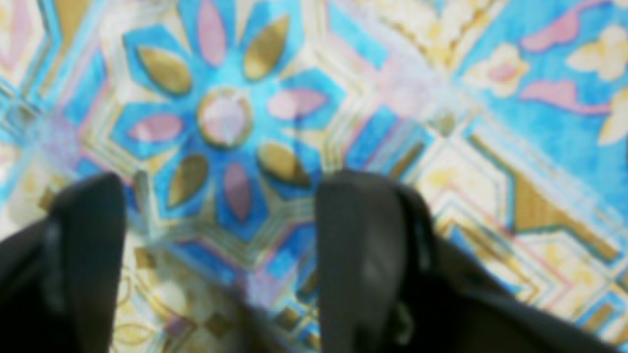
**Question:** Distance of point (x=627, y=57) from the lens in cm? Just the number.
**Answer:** 15

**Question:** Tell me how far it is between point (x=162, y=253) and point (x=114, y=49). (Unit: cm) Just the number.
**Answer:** 6

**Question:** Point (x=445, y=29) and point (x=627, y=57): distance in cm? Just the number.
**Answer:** 5

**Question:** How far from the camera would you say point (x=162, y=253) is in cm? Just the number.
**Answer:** 15

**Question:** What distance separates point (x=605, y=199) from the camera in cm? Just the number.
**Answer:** 15

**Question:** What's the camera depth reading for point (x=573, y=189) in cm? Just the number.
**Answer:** 15

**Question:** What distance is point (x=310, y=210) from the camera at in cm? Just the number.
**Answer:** 15

